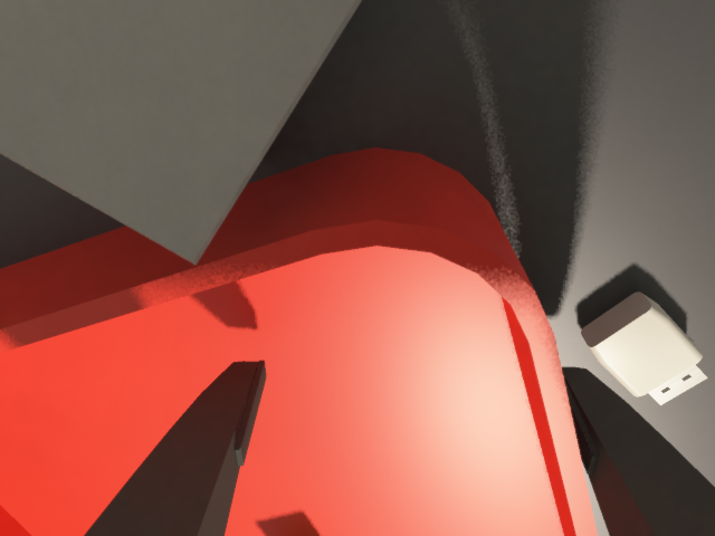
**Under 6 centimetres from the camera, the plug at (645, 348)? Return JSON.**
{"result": false}

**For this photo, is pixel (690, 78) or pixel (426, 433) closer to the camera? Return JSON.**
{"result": "pixel (690, 78)"}

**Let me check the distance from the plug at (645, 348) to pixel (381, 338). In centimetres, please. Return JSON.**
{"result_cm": 6.7}

